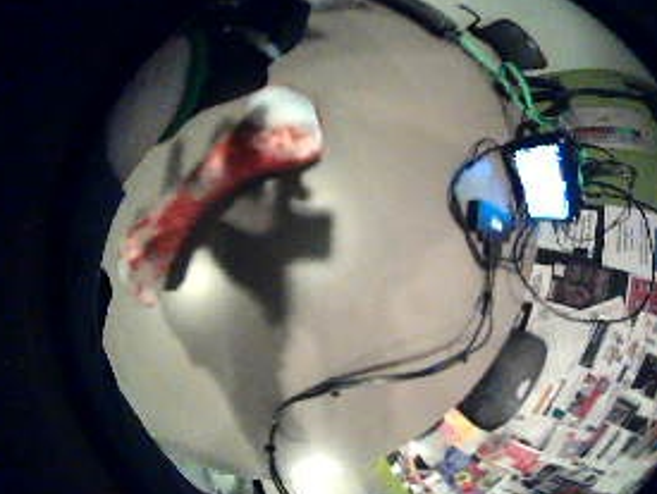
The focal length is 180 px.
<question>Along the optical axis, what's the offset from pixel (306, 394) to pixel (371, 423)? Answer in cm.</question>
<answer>2.4 cm.</answer>
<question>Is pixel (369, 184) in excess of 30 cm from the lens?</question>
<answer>No.</answer>
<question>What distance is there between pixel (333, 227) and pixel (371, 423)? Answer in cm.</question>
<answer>26.4 cm.</answer>
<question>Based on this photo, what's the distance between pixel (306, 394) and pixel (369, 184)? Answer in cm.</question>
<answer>21.0 cm.</answer>
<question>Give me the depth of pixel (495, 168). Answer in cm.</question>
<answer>17.3 cm.</answer>
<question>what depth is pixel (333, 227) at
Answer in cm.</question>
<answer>14.2 cm.</answer>
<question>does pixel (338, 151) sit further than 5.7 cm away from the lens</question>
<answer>Yes.</answer>
